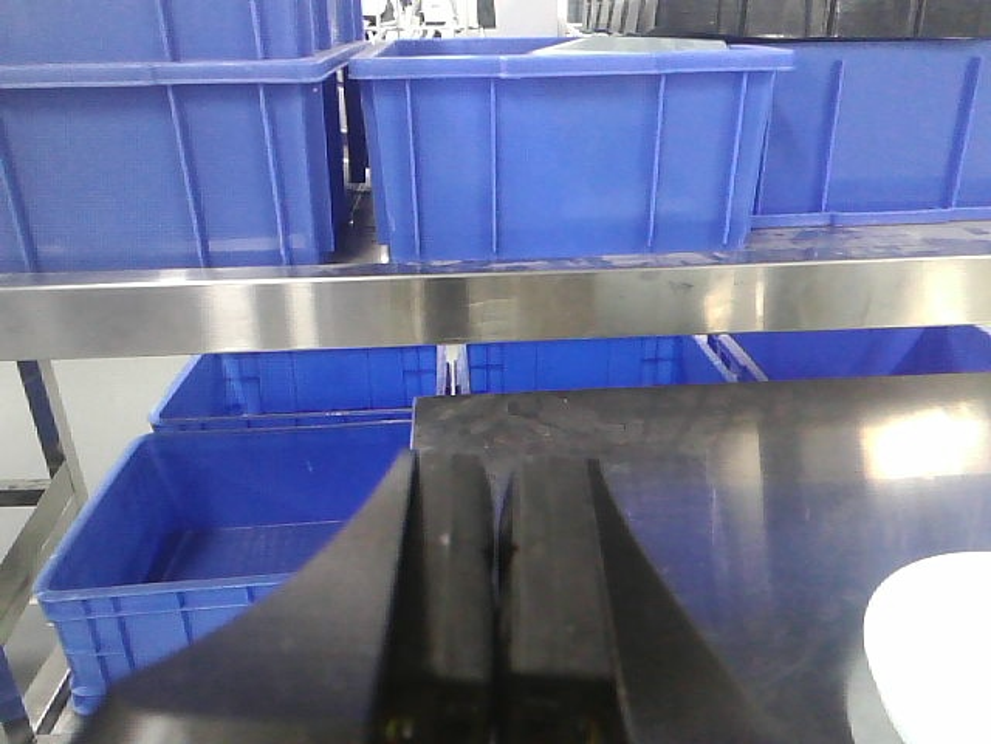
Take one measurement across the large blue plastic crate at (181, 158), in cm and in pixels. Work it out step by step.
Actual span ≈ 16.0 cm
Opposite edges: (179, 62), (184, 265)
Span in pixels = sqrt((184 - 179)^2 + (265 - 62)^2) = 203 px
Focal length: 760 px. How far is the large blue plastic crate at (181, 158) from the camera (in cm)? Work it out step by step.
Distance from the camera = focal length * actual span / span in pixels = 760 * 16.0 / 203 = 59.9 cm
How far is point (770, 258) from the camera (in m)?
0.625
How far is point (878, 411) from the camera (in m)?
0.589
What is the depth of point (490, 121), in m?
0.613
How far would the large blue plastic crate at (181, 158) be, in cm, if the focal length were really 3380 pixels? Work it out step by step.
Distance from the camera = focal length * actual span / span in pixels = 3380 * 16.0 / 203 = 266.4 cm
